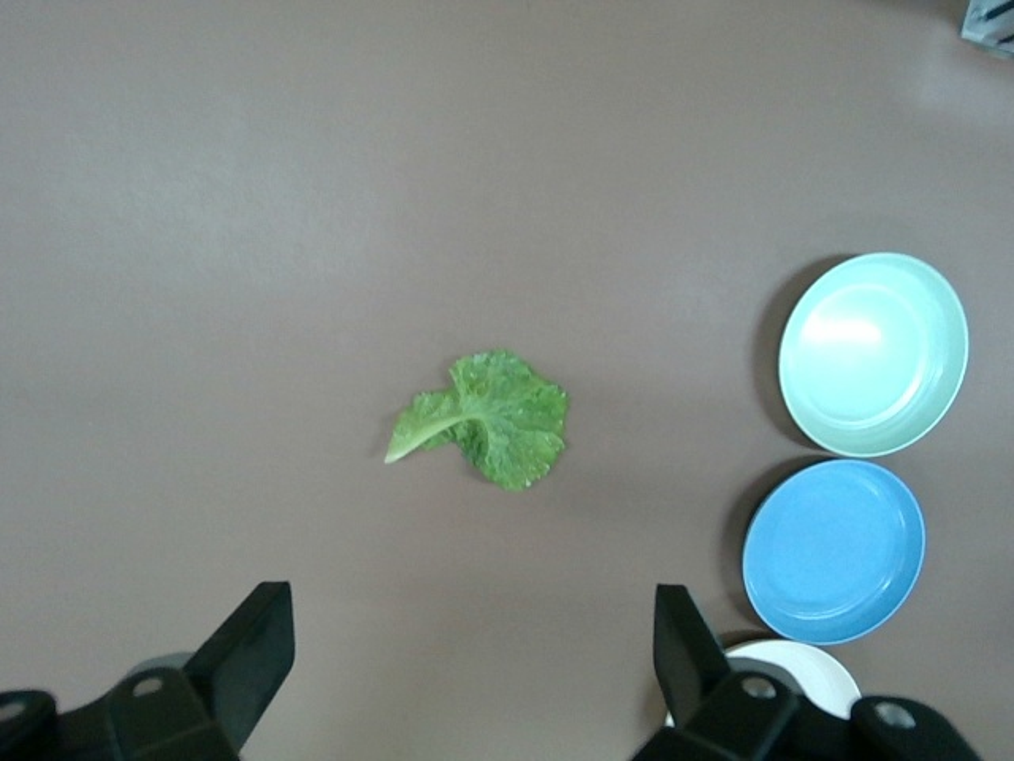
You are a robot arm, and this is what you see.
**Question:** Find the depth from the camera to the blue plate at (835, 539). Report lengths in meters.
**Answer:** It's 0.635 meters away.

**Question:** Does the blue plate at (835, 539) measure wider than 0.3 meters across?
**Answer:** Nope.

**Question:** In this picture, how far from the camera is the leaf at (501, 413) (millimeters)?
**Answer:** Its depth is about 566 millimeters.

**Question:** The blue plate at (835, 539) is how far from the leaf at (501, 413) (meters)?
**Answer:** My estimate is 0.379 meters.

